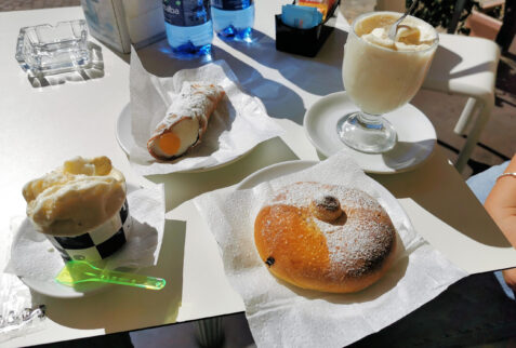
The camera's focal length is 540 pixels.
Q: What's the real length of the tall glass seen at [380, 81], longest dimension in inches?
A: 5.8 inches.
Q: Farther one, the green plastic spoon seen at [104, 276] or the tall glass seen at [380, 81]?
A: The tall glass.
Q: how big is the green plastic spoon seen at [104, 276] lengthwise
(Unit: inches)
A: 3.4 inches.
Q: How wide is the round pastry seen at [325, 237], so I know how far to open the claw in inches?
A: 4.7 inches.
